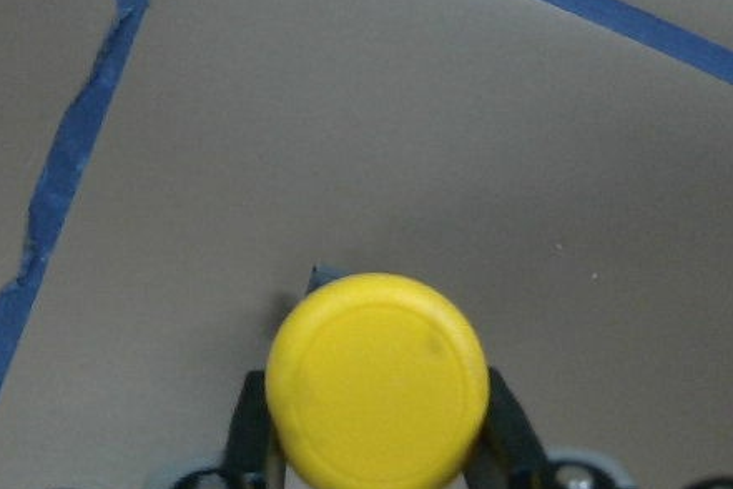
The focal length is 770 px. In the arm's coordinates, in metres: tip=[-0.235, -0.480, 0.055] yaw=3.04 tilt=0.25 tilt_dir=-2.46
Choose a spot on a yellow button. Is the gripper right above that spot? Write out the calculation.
Yellow button: at (378, 383)
Spot straight below the gripper: (371, 422)
Error right in the picture ≈ -0.003 m
Error up in the picture ≈ 0.012 m
Picture right, in the arm's axes = (cos(yaw), sin(yaw)) = (cos(3.04), sin(3.04)) = (-0.995, 0.101)
Picture up, in the arm's axes = (-sin(yaw), cos(yaw)) = (-0.101, -0.995)
Move = error right * picture right + error up * picture up = -0.003 * (-0.995, 0.101) + 0.012 * (-0.101, -0.995) = (0.002, -0.012) m
Goal = tip + move = (-0.235, -0.480) + (0.002, -0.012) = (-0.233, -0.492) m
Length of the move = sqrt(0.002^2 + (-0.012)^2) = 0.012 m
Lined up (within 0.02 m)? 0.012 < 0.02, so yes
